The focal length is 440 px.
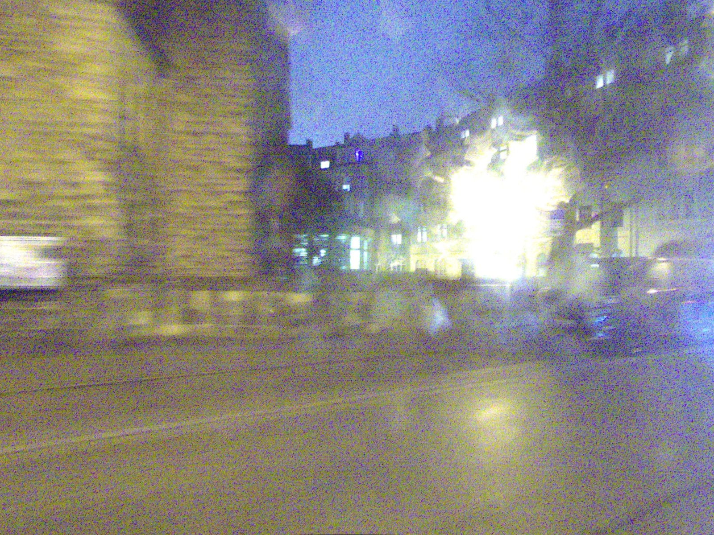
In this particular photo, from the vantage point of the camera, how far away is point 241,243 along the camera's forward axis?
12.2 m

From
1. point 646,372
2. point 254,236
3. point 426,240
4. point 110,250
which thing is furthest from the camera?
point 426,240

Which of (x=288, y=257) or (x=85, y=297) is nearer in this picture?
(x=85, y=297)

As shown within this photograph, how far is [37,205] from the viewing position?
874cm

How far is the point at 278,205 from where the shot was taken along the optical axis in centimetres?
1618

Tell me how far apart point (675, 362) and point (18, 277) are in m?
12.0

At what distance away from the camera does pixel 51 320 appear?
8617 mm

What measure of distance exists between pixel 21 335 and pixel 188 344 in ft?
10.7

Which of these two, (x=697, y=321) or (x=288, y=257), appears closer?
(x=697, y=321)

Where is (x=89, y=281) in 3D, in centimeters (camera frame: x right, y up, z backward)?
(-538, -28, -876)

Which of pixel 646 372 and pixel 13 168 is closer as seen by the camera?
pixel 646 372

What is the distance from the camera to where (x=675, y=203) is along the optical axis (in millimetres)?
31168

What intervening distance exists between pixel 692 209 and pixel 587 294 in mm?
28733

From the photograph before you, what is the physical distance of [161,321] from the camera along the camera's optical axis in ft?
29.0

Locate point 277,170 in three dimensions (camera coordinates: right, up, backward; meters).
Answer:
(-3.13, 3.67, -17.20)

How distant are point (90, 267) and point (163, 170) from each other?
162 inches

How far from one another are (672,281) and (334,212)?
1112cm

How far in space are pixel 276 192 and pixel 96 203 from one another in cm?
865

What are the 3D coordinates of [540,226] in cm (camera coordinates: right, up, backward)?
(520, 113, -1256)

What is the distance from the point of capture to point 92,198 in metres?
8.86

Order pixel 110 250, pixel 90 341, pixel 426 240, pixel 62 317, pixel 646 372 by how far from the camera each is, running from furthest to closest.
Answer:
1. pixel 426 240
2. pixel 110 250
3. pixel 62 317
4. pixel 90 341
5. pixel 646 372

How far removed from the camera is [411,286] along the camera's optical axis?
1071cm

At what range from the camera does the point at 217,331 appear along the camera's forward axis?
8929mm
